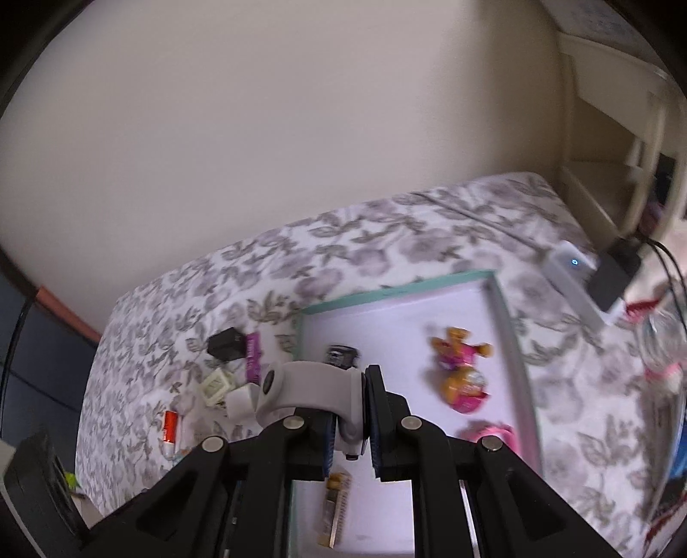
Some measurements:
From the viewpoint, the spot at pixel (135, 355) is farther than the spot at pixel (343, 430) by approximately three hundred seventy millimetres.
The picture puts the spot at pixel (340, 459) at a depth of two hundred thirty-two millimetres.
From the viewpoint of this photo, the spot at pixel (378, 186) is four hundred thirty millimetres away.
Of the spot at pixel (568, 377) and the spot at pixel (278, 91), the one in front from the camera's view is the spot at pixel (568, 377).
